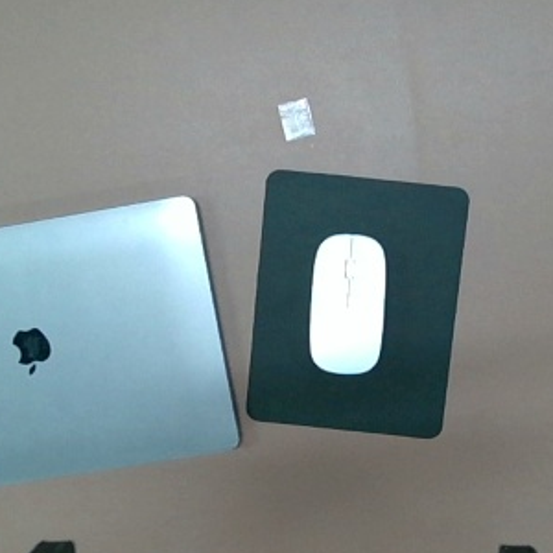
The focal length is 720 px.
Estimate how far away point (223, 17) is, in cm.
56.1
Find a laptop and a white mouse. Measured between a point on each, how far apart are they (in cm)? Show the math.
Laptop: at (52, 347), depth ≈ 57.9 cm
White mouse: at (347, 325), depth ≈ 58.4 cm
Gap in the image plane ≈ 24.0 cm
Depth gap = 58.4 - 57.9 = 0.5 cm
Total distance = sqrt(gap in the image plane^2 + depth gap^2) = sqrt(24.0^2 + 0.5^2) = 24.0 cm
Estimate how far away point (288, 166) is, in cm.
57.3
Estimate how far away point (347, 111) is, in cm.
56.7
